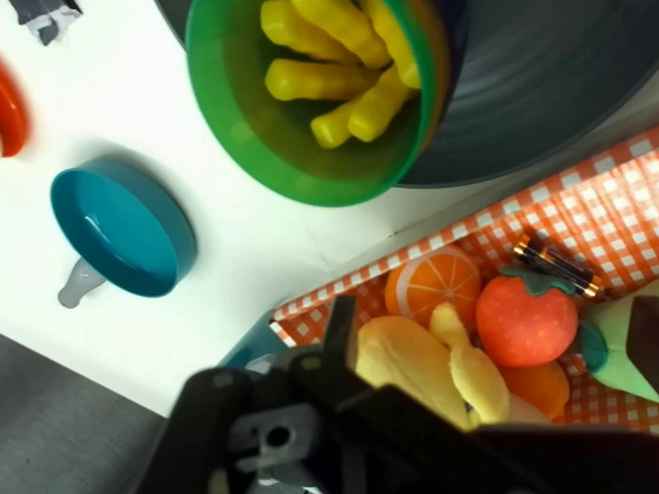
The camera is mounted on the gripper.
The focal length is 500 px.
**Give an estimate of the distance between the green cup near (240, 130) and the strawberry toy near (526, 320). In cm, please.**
About 15.9 cm.

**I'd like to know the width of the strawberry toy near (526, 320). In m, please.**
About 0.051 m.

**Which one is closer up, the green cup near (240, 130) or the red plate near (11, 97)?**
The green cup.

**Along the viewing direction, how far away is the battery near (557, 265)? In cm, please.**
About 26.5 cm.

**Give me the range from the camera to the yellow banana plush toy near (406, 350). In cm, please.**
About 24.0 cm.

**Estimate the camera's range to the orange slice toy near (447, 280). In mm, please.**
About 266 mm.

